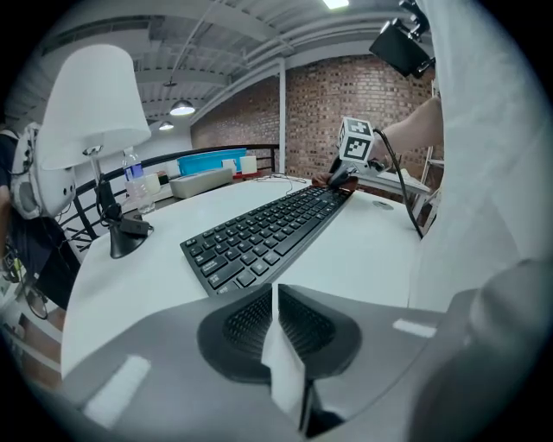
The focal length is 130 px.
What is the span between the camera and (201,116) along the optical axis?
11.762ft

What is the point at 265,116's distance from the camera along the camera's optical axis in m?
2.189

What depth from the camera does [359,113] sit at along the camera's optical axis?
1.298 meters

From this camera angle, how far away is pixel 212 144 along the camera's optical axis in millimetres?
3697

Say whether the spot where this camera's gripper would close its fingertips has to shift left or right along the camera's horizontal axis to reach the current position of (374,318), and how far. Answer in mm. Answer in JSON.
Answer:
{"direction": "right", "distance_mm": 39}

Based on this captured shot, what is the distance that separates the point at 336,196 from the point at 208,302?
35.7 cm

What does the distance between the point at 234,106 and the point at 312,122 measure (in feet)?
7.352

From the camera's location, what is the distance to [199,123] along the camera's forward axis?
12.594 feet

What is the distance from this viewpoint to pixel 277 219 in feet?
0.747

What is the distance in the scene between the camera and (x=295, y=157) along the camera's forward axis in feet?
7.141

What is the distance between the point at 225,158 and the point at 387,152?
74.0 cm

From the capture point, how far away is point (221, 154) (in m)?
0.659

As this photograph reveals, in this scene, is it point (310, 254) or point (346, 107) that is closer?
point (310, 254)

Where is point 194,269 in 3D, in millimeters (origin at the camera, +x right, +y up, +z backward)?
(-94, -55, -130)

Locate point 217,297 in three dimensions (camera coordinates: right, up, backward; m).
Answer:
(-0.038, -0.049, -0.073)

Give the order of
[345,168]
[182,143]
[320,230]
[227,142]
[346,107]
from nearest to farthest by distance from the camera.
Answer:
[320,230]
[345,168]
[346,107]
[227,142]
[182,143]

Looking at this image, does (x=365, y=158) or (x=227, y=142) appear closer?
(x=365, y=158)

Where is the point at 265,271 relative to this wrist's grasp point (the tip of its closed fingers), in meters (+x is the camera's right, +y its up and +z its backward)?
(-0.020, -0.001, -0.026)

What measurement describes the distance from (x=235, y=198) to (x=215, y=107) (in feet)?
15.180

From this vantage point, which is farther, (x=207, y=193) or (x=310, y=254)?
(x=207, y=193)

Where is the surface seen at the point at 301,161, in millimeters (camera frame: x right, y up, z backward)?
(419, 1044, -2145)

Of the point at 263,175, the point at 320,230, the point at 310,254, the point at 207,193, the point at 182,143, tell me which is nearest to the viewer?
the point at 310,254

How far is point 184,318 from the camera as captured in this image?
0.154 feet

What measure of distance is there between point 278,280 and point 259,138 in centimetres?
301.2

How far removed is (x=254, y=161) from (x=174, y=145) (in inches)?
234.70

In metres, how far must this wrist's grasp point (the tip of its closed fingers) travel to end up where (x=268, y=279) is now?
0.029

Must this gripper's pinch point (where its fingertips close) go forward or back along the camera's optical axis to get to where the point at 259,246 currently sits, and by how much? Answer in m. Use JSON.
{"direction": "forward", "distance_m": 0.056}
